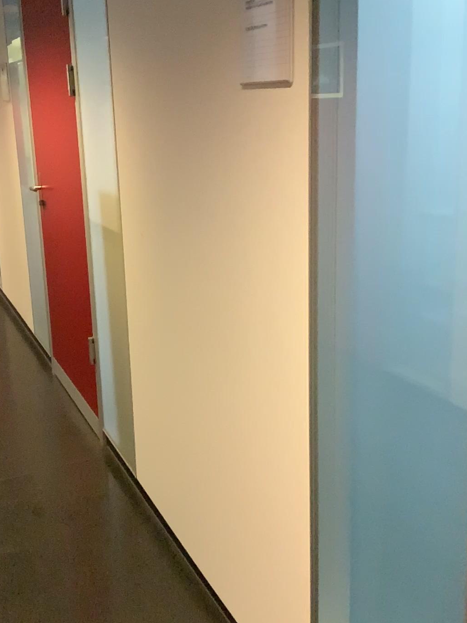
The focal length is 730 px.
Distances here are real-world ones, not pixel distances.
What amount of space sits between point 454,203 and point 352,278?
33 centimetres

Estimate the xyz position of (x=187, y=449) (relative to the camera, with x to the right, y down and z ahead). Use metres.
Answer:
(-0.14, 0.41, 2.22)

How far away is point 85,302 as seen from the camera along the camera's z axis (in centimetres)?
313

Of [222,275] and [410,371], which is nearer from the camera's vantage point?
[410,371]

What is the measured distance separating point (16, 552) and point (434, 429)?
1697 mm

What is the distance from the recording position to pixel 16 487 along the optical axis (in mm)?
2879

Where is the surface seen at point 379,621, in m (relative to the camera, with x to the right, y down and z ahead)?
(0.30, 0.64, 1.56)

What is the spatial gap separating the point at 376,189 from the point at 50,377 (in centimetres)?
298

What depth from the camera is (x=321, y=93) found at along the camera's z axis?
1330mm

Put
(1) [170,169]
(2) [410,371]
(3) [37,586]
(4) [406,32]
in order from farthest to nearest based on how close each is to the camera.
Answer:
1. (3) [37,586]
2. (1) [170,169]
3. (2) [410,371]
4. (4) [406,32]

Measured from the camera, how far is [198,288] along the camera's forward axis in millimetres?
1959

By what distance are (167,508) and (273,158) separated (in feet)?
4.77

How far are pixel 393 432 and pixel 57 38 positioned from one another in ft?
9.01

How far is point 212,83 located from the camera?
170cm

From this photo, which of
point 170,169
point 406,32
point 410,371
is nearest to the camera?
point 406,32

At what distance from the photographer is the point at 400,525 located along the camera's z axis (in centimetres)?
144

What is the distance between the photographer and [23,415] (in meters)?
3.53

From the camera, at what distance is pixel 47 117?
3.61m

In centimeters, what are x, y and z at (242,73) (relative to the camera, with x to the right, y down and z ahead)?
(2, -52, 156)

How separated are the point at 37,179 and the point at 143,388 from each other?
1.72m

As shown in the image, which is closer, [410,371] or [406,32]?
[406,32]

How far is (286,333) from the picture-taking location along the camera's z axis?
1.54 meters
